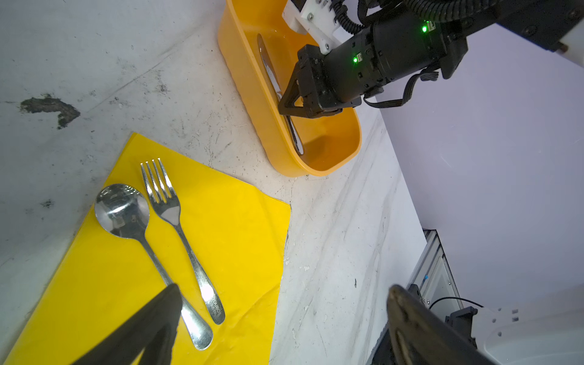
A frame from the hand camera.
in this photo, which way does the orange tub near (329, 134) have to slide to end up at the silver spoon near (122, 212): right or left?
left
Of the dark stain near (49, 104) and the knife near (268, 62), which one is closer to the gripper's fingertips?
dark stain
In this photo, would you say the silver spoon near (122, 212) is down or up from the orange tub near (329, 134)?
down
